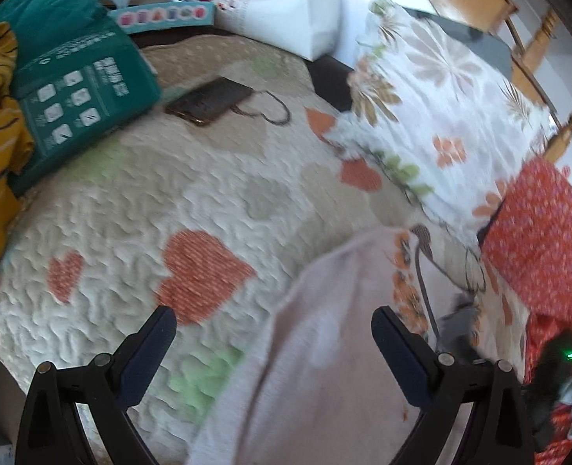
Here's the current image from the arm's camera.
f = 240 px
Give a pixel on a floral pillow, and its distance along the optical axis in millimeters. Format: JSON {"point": [432, 106], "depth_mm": 351}
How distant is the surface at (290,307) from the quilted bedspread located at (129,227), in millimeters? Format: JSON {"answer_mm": 165}
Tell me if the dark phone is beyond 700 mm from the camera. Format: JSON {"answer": false}
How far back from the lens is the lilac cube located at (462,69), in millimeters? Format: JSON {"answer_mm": null}
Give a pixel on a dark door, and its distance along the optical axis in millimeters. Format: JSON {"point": null, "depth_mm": null}
